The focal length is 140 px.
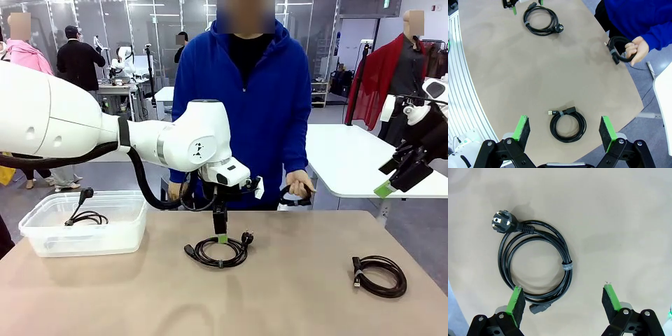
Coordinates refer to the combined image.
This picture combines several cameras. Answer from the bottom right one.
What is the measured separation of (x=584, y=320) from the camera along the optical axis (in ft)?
0.974

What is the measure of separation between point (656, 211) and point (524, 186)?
0.253 metres

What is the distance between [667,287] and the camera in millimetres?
271

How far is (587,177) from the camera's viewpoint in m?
0.213

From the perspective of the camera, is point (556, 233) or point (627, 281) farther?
point (627, 281)

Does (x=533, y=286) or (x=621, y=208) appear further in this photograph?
(x=533, y=286)

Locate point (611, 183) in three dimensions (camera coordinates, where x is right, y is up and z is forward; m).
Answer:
(0.089, 0.120, 0.214)

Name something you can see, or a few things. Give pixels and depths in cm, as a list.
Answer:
- coil (535,259): 25.6 cm
- round plug (502,222): 19.9 cm

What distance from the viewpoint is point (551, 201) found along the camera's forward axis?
0.743 ft

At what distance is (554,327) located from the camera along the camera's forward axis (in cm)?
30.5

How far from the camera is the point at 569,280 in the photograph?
249mm

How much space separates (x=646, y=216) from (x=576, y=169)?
15.7 cm

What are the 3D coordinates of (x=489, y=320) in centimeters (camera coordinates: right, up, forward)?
(-5.5, -5.2, 9.0)

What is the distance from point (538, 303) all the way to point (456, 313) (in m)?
1.996

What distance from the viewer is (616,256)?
0.824 ft

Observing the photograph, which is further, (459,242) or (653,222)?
(459,242)

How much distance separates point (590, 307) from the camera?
28.5 cm

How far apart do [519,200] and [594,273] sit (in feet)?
0.631
